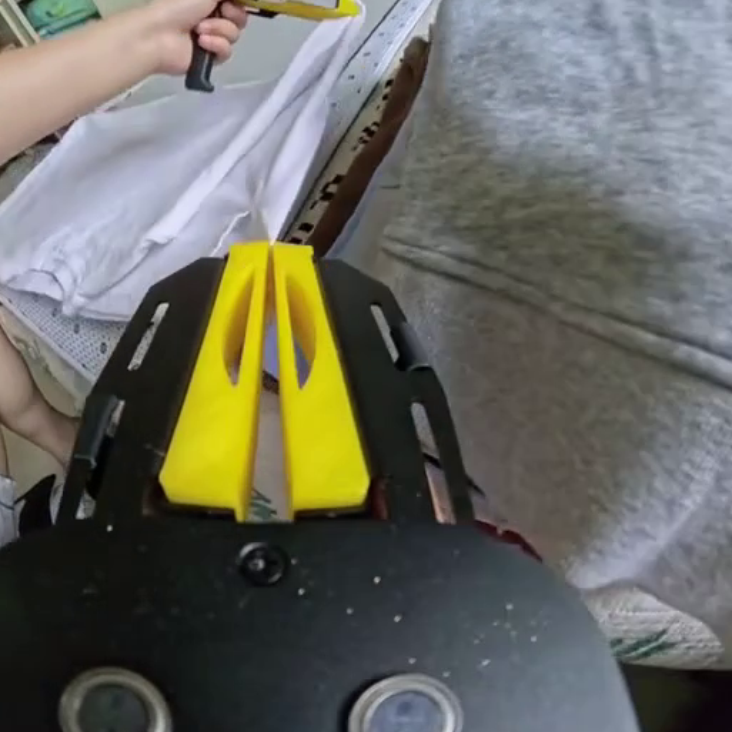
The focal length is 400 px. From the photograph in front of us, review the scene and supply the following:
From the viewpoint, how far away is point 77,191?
0.396 m

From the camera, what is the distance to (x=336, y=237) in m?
0.296

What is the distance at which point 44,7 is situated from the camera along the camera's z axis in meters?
1.127

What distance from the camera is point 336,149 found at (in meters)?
0.378

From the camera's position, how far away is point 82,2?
1281 millimetres

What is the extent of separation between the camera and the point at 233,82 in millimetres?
485

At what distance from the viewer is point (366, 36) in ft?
1.544
